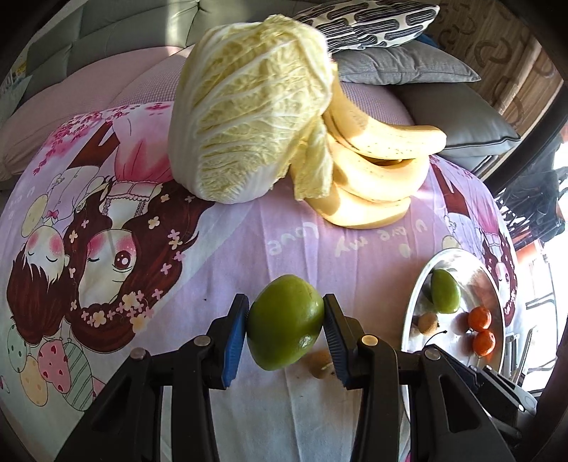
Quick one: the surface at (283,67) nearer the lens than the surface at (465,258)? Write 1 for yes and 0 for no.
1

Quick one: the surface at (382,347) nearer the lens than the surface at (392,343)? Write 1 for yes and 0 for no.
1

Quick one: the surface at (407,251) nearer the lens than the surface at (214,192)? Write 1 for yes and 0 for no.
0

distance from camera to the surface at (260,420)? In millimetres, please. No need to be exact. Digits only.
135

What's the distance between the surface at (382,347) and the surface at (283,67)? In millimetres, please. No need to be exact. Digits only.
132

